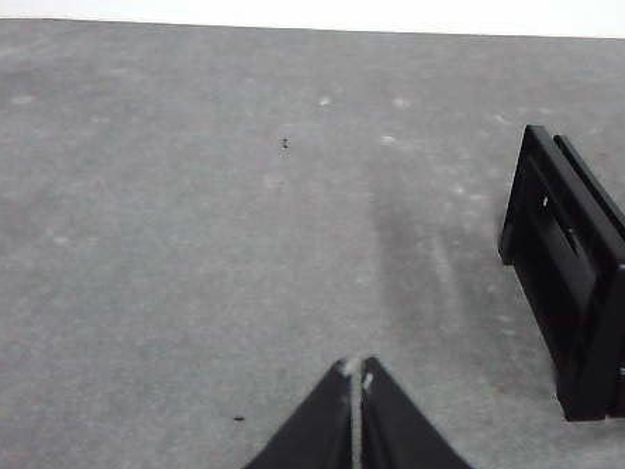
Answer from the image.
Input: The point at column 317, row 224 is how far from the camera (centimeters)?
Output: 38.2
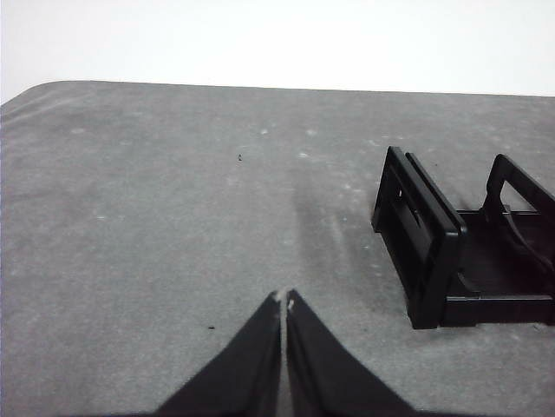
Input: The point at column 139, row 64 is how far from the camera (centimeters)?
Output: 66.8
